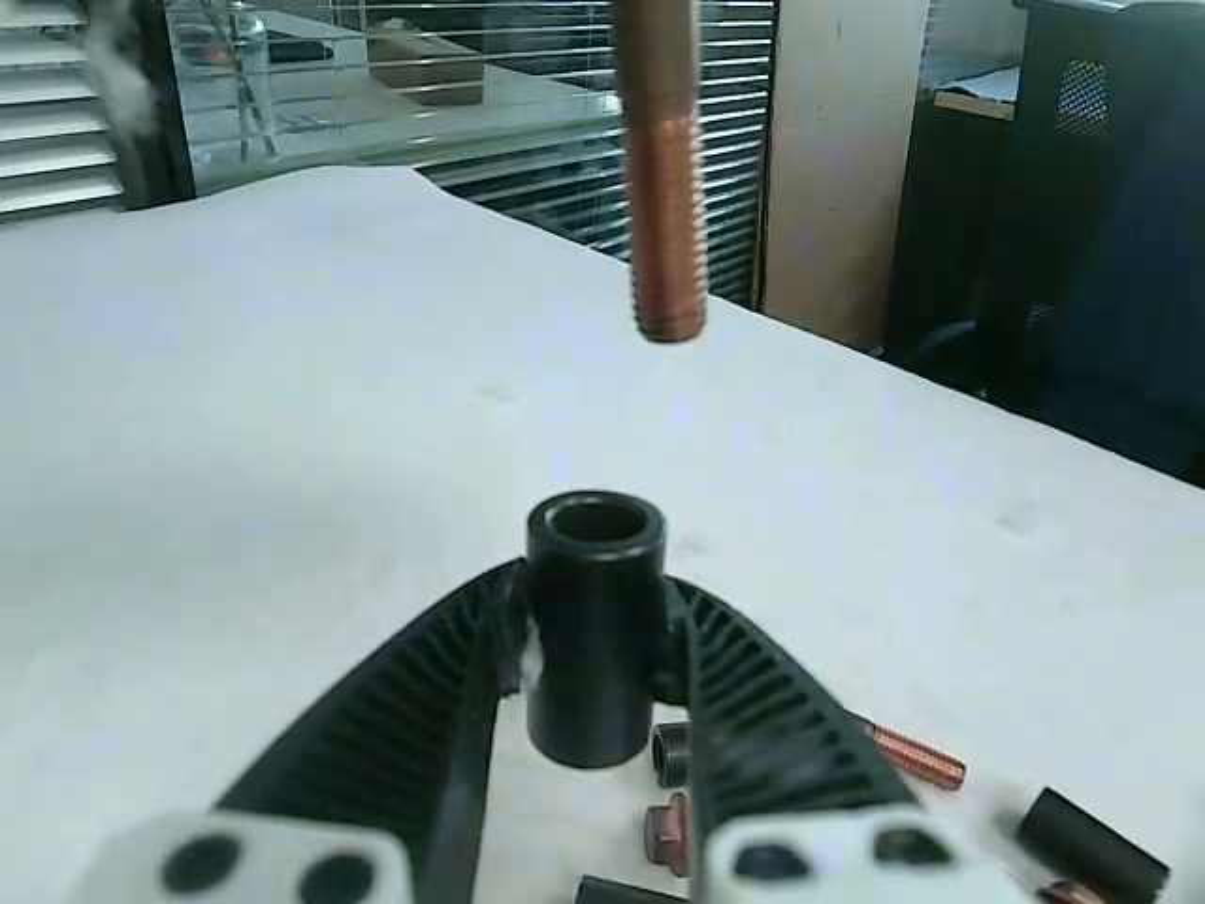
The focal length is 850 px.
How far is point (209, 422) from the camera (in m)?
0.38
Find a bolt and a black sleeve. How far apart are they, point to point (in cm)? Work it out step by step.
Bolt: at (914, 759), depth ≈ 25.0 cm
Black sleeve: at (597, 624), depth ≈ 12.1 cm
Difference in the image plane ≈ 11.1 cm
Depth difference = 25.0 - 12.1 = 12.9 cm
Distance = sqrt(difference in the image plane^2 + depth difference^2) = sqrt(11.1^2 + 12.9^2) = 17.0 cm
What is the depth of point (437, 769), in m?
0.09
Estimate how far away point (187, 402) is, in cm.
39.5
